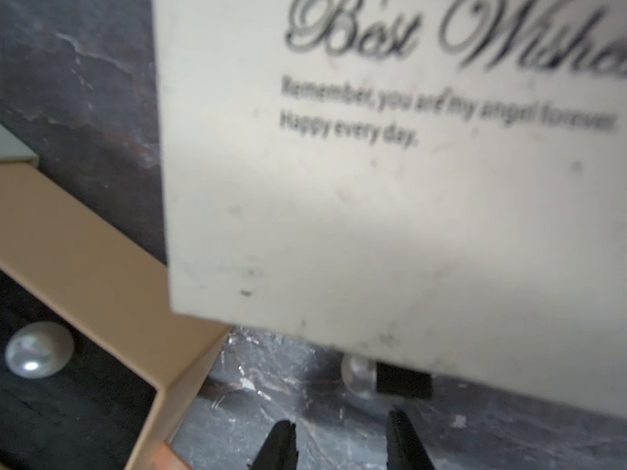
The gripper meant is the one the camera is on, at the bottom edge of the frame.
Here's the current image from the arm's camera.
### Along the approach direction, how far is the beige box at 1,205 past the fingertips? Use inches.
around 0.6 in

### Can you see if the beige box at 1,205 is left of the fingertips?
yep

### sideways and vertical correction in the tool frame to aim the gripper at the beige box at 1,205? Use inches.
3.2 in to the left and 2.4 in up

